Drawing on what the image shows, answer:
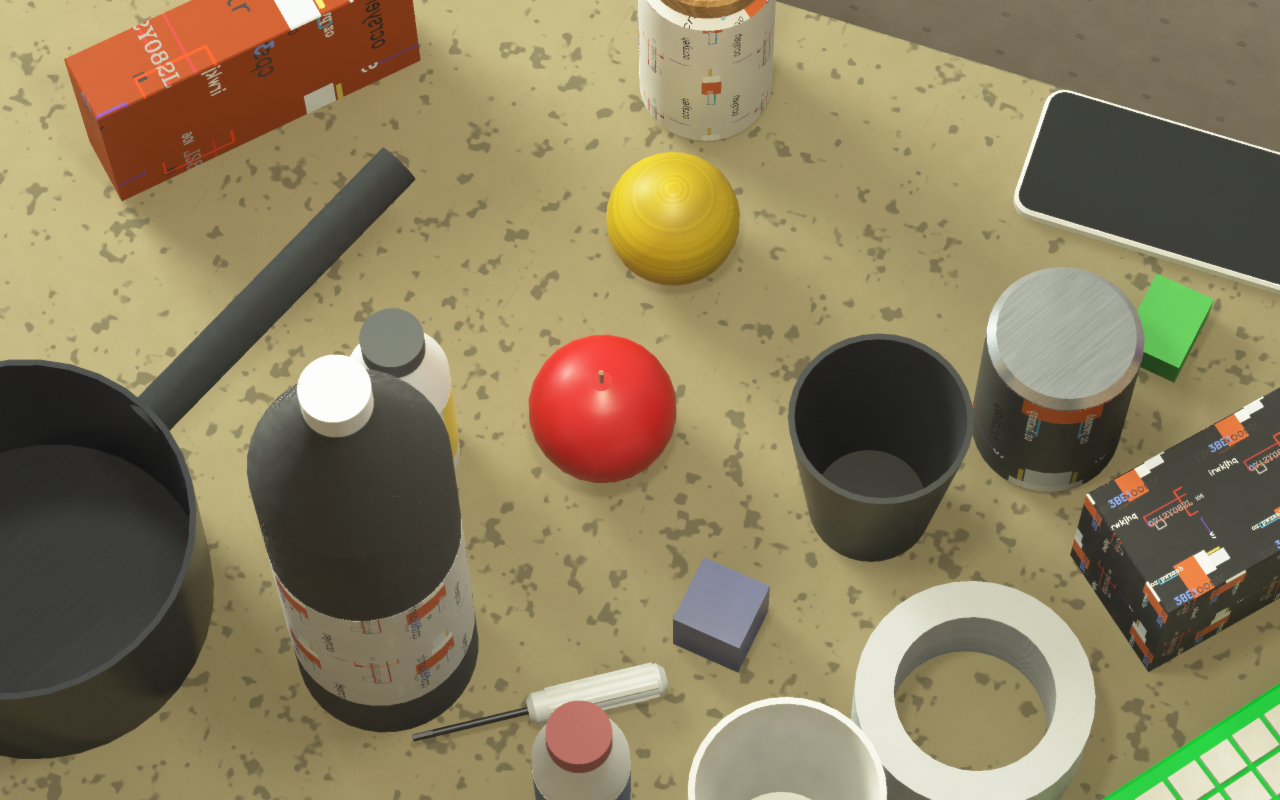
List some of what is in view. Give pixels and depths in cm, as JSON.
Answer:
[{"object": "ball", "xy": [673, 218], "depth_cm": 183.0}]

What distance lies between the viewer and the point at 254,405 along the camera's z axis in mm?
1861

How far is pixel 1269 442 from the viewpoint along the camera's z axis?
1.76 m

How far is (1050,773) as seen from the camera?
1.73 metres

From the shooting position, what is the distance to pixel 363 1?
1.86 meters

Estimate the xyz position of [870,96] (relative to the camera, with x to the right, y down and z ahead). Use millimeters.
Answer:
(119, -157, 1927)

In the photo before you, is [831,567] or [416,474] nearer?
[416,474]

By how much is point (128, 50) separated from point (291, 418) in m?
0.35

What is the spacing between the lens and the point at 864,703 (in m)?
1.75

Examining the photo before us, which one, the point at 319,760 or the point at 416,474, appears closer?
the point at 416,474

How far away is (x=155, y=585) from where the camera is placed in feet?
5.97

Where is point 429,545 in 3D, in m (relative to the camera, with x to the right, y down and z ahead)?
(-0.091, 0.063, 1.608)

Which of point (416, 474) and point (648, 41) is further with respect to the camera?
point (648, 41)

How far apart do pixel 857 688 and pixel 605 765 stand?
13.9 centimetres

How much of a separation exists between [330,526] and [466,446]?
0.943ft

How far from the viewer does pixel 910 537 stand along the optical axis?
179.9 cm

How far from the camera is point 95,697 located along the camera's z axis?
1729 mm

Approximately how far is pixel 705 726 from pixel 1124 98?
0.82m
